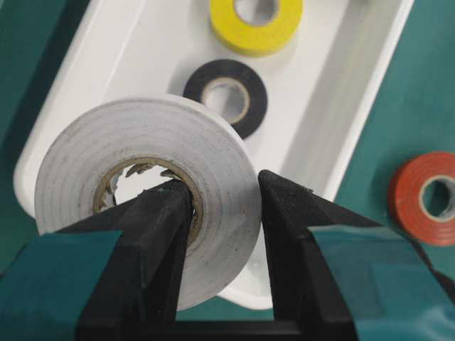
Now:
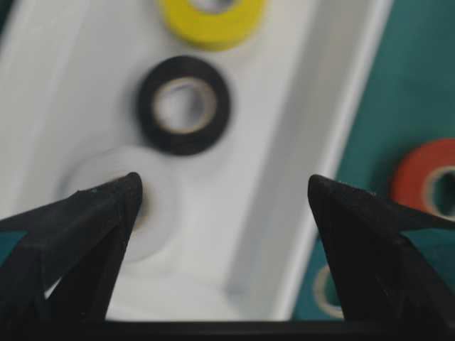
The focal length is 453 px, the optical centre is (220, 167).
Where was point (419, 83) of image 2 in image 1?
[424, 102]
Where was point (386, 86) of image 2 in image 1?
[396, 101]
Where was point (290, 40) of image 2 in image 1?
[318, 54]
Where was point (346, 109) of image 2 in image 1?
[361, 118]
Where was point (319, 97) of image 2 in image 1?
[339, 105]
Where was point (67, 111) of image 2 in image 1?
[121, 95]
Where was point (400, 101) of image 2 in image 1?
[407, 115]
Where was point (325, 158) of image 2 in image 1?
[340, 157]
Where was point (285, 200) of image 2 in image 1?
hidden
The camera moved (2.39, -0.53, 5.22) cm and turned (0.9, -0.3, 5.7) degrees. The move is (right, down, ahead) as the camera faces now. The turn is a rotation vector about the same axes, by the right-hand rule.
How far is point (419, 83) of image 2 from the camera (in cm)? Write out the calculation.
Same point in image 1: (424, 102)
Lens distortion: small
Without the rotation = (424, 102) rotated by (-0.9, 0.3, -5.7) degrees = (419, 89)
Disparity in y = 89 - 83 = 6 px, too small to triangulate
Depth by eye ≈ 31.6 cm
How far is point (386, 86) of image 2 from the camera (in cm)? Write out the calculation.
Same point in image 1: (396, 101)
Lens distortion: small
Without the rotation = (396, 101) rotated by (-0.9, 0.3, -5.7) degrees = (391, 91)
Disparity in x = 391 - 386 = 5 px, too small to triangulate
Depth by eye ≈ 31.6 cm
